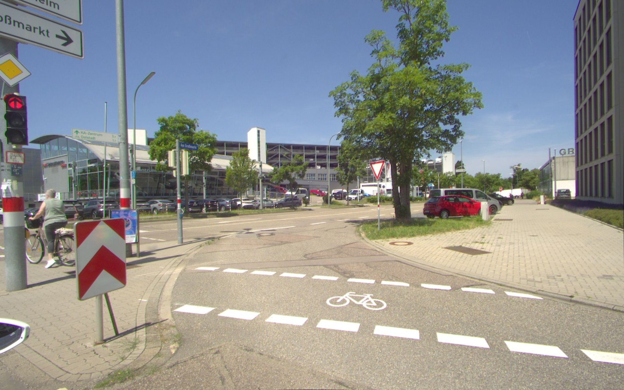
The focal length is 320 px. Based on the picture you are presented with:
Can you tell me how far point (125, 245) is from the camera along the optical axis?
3.49 metres

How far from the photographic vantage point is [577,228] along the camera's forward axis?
489 inches

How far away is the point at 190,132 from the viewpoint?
25.3 metres

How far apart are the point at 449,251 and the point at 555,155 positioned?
63.5 metres

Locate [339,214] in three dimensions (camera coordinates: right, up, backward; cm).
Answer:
(242, -118, -2879)

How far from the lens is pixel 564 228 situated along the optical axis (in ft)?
41.9

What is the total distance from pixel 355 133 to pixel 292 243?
647 centimetres

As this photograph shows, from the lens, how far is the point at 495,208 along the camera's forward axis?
2280 cm

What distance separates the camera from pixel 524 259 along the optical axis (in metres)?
7.61

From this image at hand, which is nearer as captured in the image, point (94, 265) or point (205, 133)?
point (94, 265)

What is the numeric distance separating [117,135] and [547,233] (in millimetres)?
14294

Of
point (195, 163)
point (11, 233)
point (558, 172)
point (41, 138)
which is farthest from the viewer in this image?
point (558, 172)

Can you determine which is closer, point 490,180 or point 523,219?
point 523,219

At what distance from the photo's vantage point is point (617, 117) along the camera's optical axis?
2499 centimetres

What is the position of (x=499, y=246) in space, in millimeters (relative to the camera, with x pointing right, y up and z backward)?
(5539, -1290, -9476)

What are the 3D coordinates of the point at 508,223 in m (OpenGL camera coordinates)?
(9.65, -1.07, -15.67)

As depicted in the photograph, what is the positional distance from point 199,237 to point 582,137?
4460 cm

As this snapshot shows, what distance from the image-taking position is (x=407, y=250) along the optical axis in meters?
9.53

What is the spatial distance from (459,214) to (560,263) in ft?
41.6

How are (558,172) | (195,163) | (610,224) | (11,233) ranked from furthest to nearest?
(558,172), (195,163), (11,233), (610,224)

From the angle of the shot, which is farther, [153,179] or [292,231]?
[153,179]

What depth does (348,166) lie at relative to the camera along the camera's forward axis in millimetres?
44332

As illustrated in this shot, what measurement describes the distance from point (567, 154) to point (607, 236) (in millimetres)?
59498
